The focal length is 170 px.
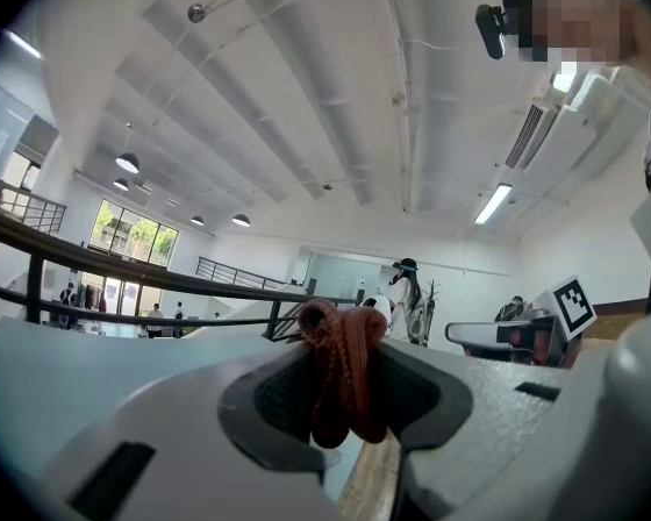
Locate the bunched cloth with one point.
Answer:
[341, 371]

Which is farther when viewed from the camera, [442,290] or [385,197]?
[385,197]

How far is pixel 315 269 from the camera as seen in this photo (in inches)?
242.03

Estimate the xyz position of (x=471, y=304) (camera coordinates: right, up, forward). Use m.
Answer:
(3.159, -0.993, 3.067)

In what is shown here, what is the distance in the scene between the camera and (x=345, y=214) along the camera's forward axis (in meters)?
4.730

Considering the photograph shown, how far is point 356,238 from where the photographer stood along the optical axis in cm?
446.3

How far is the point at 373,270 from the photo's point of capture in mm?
5413

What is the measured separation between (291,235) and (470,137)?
4.822 meters

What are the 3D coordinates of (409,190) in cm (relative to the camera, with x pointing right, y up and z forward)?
(176.1, 148.4, 328.3)

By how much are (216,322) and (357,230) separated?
401.5cm

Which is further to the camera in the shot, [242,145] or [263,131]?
[242,145]

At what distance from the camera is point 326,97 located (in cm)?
205.0

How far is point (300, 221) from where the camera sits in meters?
5.229

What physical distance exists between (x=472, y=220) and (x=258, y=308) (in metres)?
4.930

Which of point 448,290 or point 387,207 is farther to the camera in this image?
point 387,207

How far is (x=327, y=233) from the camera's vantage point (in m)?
4.812

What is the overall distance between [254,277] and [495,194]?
6207mm

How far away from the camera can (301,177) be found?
13.836 feet
